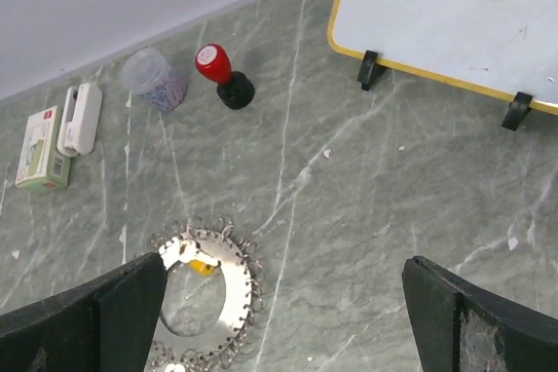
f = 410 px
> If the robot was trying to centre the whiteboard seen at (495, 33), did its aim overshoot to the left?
Yes
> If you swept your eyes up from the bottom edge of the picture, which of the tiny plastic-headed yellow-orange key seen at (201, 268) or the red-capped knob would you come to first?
The tiny plastic-headed yellow-orange key
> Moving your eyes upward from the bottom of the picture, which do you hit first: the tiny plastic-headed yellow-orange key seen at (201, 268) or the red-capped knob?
The tiny plastic-headed yellow-orange key
